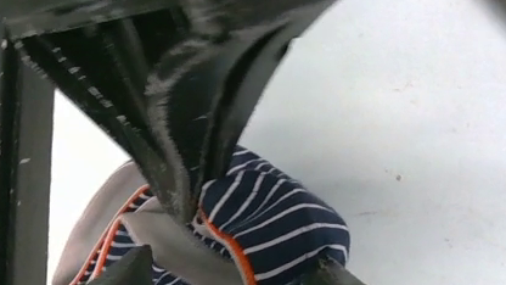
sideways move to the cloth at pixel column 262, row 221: right by 1 cm
